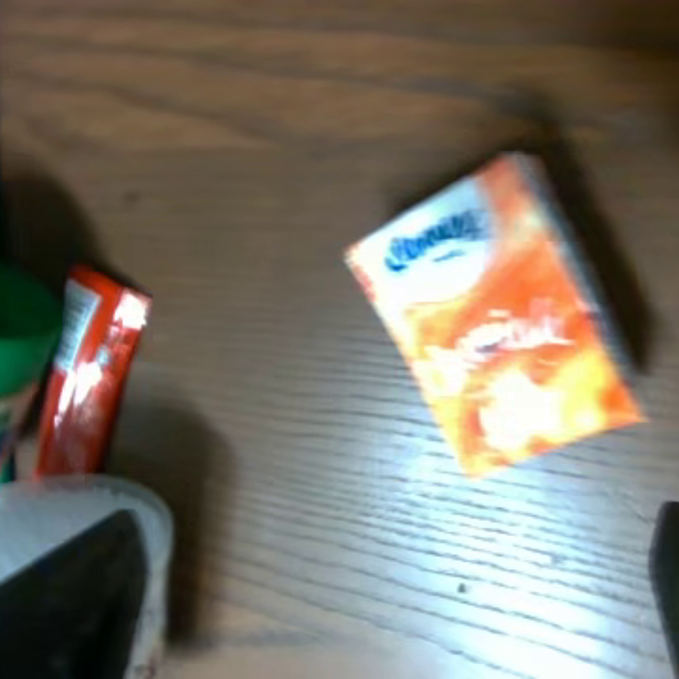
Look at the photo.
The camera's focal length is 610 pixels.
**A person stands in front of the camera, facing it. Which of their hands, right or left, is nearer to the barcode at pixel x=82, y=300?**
right

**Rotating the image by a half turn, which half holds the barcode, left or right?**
right

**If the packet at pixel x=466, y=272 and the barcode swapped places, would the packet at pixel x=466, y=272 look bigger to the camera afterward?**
no

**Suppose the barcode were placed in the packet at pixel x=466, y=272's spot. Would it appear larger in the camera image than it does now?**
yes

